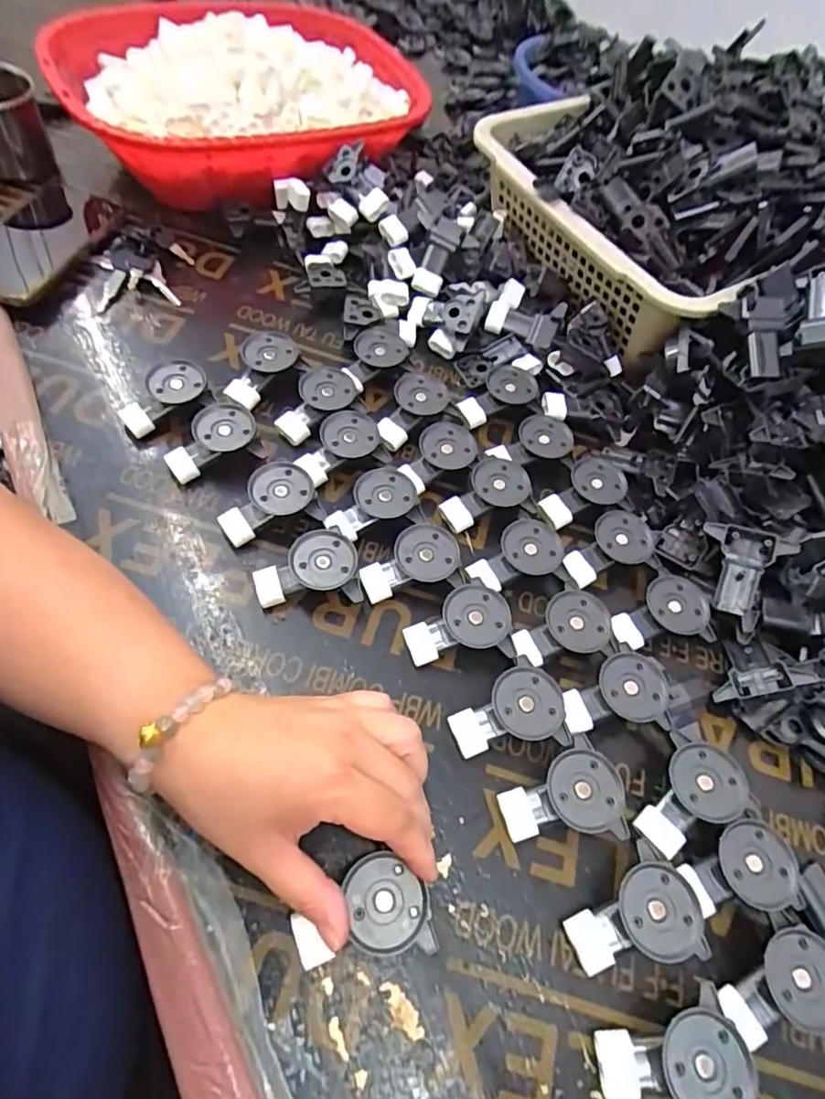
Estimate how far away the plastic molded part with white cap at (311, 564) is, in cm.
38.3
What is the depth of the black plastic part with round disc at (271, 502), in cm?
40.3
